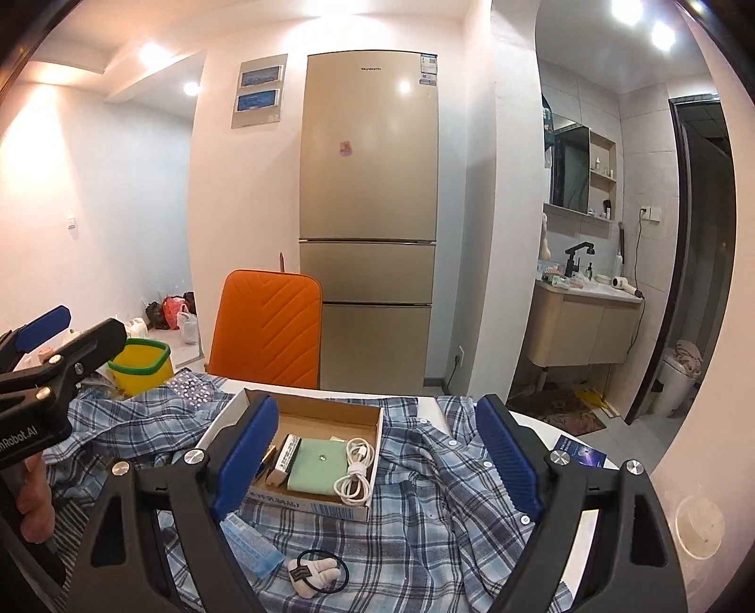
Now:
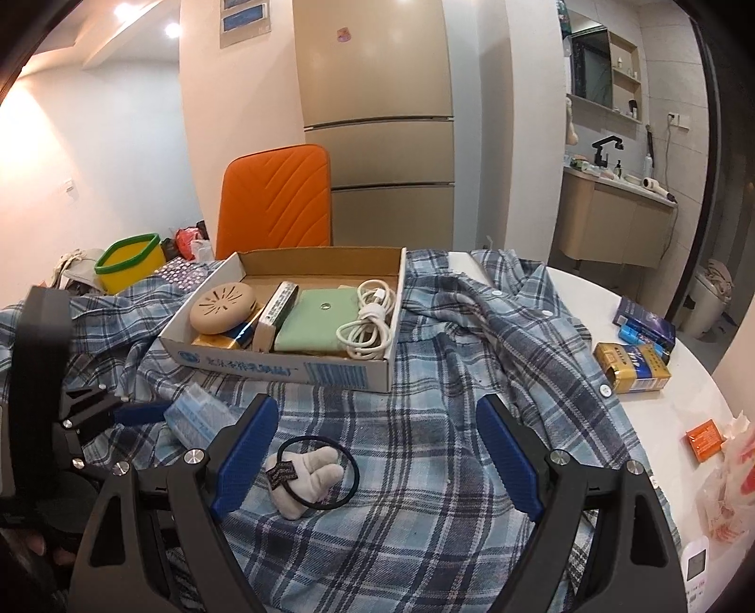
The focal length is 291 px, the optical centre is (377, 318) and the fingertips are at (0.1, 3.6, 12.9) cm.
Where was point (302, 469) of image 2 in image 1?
[314, 570]
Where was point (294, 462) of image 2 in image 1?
[309, 566]
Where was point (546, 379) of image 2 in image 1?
[476, 517]
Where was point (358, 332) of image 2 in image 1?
[347, 483]
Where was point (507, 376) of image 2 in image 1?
[450, 513]
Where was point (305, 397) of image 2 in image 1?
[309, 522]
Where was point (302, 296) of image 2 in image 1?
[303, 445]
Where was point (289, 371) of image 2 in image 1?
[298, 505]
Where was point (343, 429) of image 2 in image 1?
[336, 545]
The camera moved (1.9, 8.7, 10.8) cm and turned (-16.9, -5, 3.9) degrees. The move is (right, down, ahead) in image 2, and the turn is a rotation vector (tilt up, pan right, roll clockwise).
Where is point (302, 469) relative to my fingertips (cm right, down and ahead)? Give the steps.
Same point in image 1: (314, 570)
Lens distortion: too large to triangulate
Depth ≈ 15.6 cm
Right of the camera ≈ -4.6 cm
Down from the camera ≈ 9.2 cm
From the fingertips = (right, down, depth) - fingertips = (-4.6, 9.2, 15.6) - (0.1, 3.6, 12.9) = (-4.7, 5.6, 2.7) cm
Between the fingers? no
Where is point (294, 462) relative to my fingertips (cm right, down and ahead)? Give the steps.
Same point in image 1: (309, 566)
Lens distortion: too large to triangulate
Depth ≈ 15.8 cm
Right of the camera ≈ -5.1 cm
Down from the camera ≈ 8.9 cm
From the fingertips = (right, down, depth) - fingertips = (-5.1, 8.9, 15.8) - (0.1, 3.6, 12.9) = (-5.2, 5.3, 2.9) cm
Between the fingers? no
